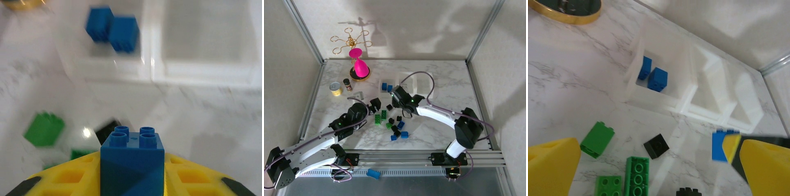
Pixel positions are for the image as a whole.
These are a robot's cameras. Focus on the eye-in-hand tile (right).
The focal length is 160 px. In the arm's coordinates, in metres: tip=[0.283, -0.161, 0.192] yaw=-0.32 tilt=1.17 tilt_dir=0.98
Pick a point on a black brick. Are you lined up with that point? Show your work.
Black brick: pixel (656, 145)
Spot straight below the gripper: (592, 176)
Offset right in the image ≈ 0.091 m
Offset up in the image ≈ 0.055 m
Image right, in the arm's axes = (cos(yaw), sin(yaw)) = (cos(-0.32), sin(-0.32)) = (0.949, -0.315)
Image up, in the arm's axes = (-sin(yaw), cos(yaw)) = (0.315, 0.949)
Move = offset right * image right + offset up * image up = 0.091 * (0.949, -0.315) + 0.055 * (0.315, 0.949) = (0.104, 0.024) m
Target = tip + move = (0.283, -0.161) + (0.104, 0.024) = (0.387, -0.137) m
Distance to move = sqrt(0.104^2 + 0.024^2) = 0.107 m
Lined up (within 0.02 m)? 0.107 >= 0.02, so no
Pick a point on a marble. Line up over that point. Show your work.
Marble: pixel (576, 82)
Spot straight below the gripper: (592, 176)
Offset right in the image ≈ -0.060 m
Offset up in the image ≈ 0.144 m
Image right, in the arm's axes = (cos(yaw), sin(yaw)) = (cos(-0.32), sin(-0.32)) = (0.949, -0.315)
Image up, in the arm's axes = (-sin(yaw), cos(yaw)) = (0.315, 0.949)
Move = offset right * image right + offset up * image up = -0.060 * (0.949, -0.315) + 0.144 * (0.315, 0.949) = (-0.012, 0.156) m
Target = tip + move = (0.283, -0.161) + (-0.012, 0.156) = (0.271, -0.005) m
Distance to move = sqrt((-0.012)^2 + 0.156^2) = 0.156 m
Already lined up (within 0.02 m)? 0.156 >= 0.02, so no
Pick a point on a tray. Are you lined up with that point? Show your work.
Tray: pixel (691, 88)
Spot straight below the gripper: (592, 176)
Offset right in the image ≈ 0.135 m
Offset up in the image ≈ 0.161 m
Image right, in the arm's axes = (cos(yaw), sin(yaw)) = (cos(-0.32), sin(-0.32)) = (0.949, -0.315)
Image up, in the arm's axes = (-sin(yaw), cos(yaw)) = (0.315, 0.949)
Move = offset right * image right + offset up * image up = 0.135 * (0.949, -0.315) + 0.161 * (0.315, 0.949) = (0.179, 0.110) m
Target = tip + move = (0.283, -0.161) + (0.179, 0.110) = (0.462, -0.051) m
Distance to move = sqrt(0.179^2 + 0.110^2) = 0.210 m
Lined up (within 0.02 m)? 0.210 >= 0.02, so no
